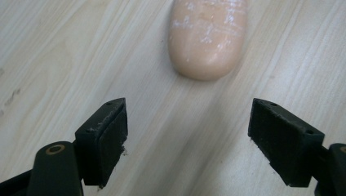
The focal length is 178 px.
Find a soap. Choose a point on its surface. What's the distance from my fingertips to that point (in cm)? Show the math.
Where the fingertips would meet: pixel (188, 109), depth ≈ 11.4 cm
Soap: pixel (208, 37), depth ≈ 12.4 cm
Ahead = object depth - fingertip depth = 12.4 - 11.4 = 1.0 cm
Right of the fingertips ≈ 1.5 cm
Down from the fingertips ≈ -5.0 cm
Distance = √(ahead² + right² + down²) = √(1.0² + 1.5² + (-5.0)²) = 5.3 cm
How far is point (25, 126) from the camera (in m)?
0.152
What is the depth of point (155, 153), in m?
0.141
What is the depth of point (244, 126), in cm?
13.9
